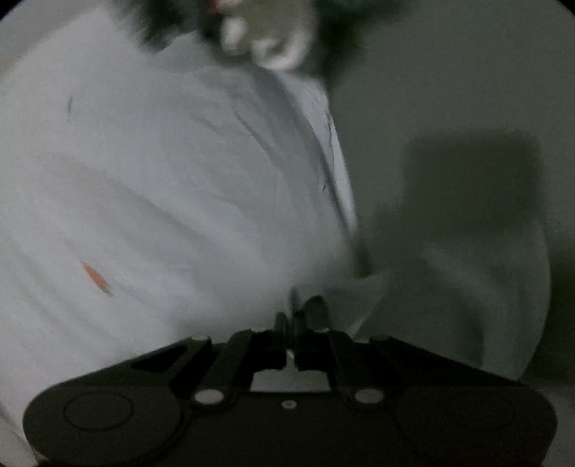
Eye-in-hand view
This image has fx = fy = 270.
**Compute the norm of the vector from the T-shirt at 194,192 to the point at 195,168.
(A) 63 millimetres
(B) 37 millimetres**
B

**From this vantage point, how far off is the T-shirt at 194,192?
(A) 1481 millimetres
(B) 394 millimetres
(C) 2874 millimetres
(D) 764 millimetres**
B

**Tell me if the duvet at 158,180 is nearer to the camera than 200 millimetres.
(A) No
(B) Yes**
A

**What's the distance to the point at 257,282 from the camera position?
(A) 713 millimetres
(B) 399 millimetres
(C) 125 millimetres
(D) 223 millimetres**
B

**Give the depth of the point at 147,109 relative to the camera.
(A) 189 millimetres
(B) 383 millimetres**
B

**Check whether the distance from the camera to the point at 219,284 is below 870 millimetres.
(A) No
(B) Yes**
B

